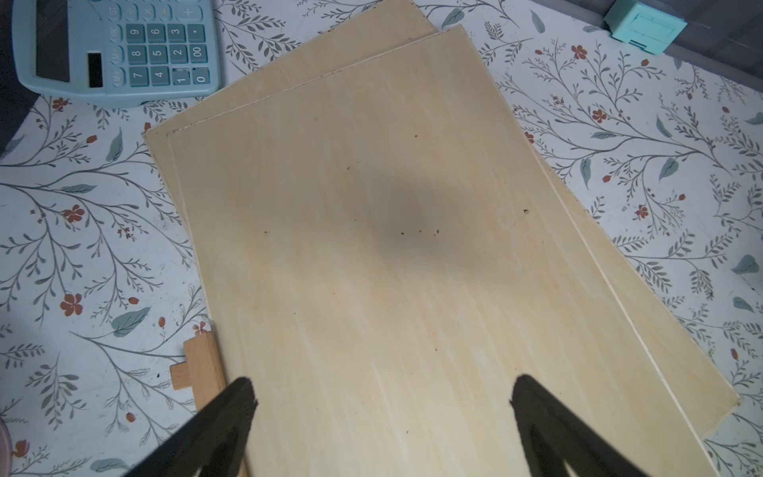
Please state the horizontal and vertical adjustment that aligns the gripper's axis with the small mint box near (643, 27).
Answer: right: 29.0 centimetres and up: 15.0 centimetres
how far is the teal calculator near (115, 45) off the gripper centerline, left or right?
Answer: left: 24.9 centimetres
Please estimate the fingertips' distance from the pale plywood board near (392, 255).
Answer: 12.4 centimetres
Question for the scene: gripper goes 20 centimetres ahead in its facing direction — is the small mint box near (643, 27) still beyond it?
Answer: yes
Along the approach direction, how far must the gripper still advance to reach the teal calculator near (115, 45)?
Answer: 23.8 centimetres
